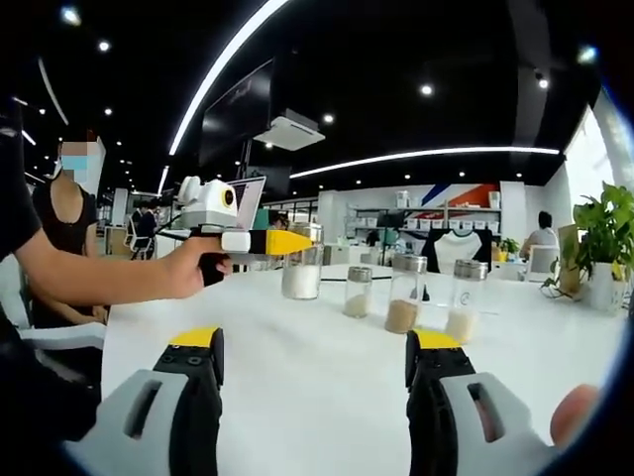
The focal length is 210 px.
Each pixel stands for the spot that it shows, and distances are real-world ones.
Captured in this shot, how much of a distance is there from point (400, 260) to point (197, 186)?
30.1 cm

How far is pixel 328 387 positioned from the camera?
0.159 m

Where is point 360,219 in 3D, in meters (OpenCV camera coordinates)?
(1.211, -0.499, 5.556)

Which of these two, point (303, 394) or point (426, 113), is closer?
point (303, 394)

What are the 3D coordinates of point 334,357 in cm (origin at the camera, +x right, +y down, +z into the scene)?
(2.2, 14.0, 21.6)

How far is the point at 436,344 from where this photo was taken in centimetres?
8.3

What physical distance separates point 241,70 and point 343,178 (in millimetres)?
4083

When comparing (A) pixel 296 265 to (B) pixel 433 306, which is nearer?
(A) pixel 296 265

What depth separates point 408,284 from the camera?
0.912ft

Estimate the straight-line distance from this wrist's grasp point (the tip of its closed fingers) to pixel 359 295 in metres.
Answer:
0.236

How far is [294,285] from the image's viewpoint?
0.744ft

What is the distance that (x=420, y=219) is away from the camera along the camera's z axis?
4657 millimetres

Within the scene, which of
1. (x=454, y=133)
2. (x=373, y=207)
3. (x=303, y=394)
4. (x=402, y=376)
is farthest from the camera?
(x=373, y=207)

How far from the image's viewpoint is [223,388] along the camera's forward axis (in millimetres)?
136

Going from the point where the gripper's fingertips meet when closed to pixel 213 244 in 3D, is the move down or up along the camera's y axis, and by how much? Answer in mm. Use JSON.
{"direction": "up", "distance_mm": 48}

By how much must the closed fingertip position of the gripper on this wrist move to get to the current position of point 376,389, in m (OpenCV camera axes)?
(0.047, 0.087, 0.025)

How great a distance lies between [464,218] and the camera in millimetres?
3842

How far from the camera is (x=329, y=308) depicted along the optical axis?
396mm

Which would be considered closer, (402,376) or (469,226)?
(402,376)

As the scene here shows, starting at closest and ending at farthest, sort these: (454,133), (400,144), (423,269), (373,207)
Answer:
(423,269) → (454,133) → (400,144) → (373,207)

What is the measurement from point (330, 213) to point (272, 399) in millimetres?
5440

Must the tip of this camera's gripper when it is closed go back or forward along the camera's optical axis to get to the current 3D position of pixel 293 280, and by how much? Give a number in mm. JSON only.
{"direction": "forward", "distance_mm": 100}

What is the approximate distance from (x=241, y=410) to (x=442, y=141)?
4.384 metres

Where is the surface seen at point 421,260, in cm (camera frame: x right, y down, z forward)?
(15.5, 3.2, 27.6)

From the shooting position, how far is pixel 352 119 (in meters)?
3.094

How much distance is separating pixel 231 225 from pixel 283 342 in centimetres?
17.5

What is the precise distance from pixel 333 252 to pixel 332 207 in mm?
2220
